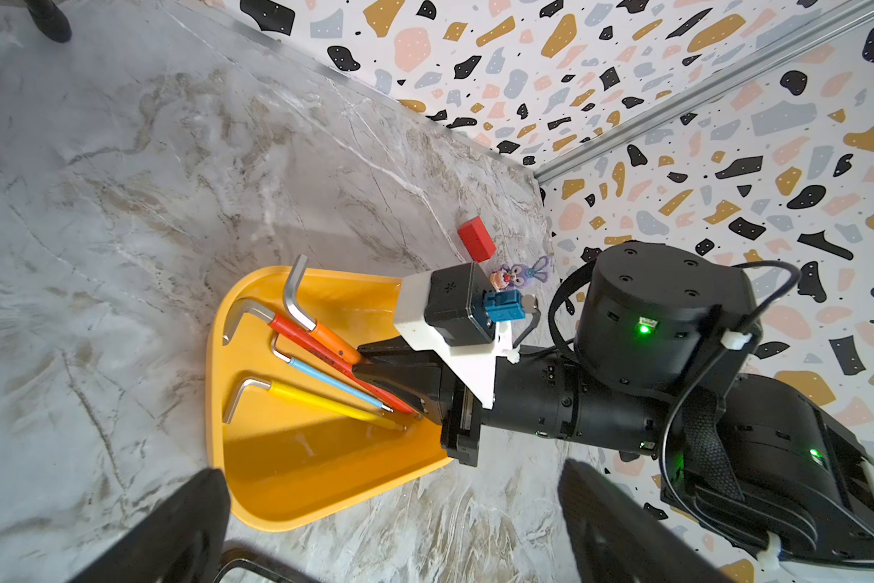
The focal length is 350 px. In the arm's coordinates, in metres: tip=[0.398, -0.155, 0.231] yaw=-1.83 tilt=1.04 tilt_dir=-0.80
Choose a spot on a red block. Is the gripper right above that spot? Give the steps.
Red block: at (474, 236)
Spot straight below the gripper: (195, 451)
Gap right in the image: about 0.315 m
Gap up in the image: about 0.260 m
Image right, in the arm's axes = (cos(yaw), sin(yaw)) = (cos(-1.83), sin(-1.83)) = (-0.256, -0.967)
Image up, in the arm's axes = (-sin(yaw), cos(yaw)) = (0.967, -0.256)
Move = gap right * image right + gap up * image up = 0.315 * (-0.256, -0.967) + 0.260 * (0.967, -0.256) = (0.171, -0.371) m
Goal = tip + move = (0.398, -0.155) + (0.171, -0.371) = (0.569, -0.526) m
Distance to move = sqrt(0.171^2 + (-0.371)^2) = 0.409 m
Lined up (within 0.02 m)? 0.409 >= 0.02, so no
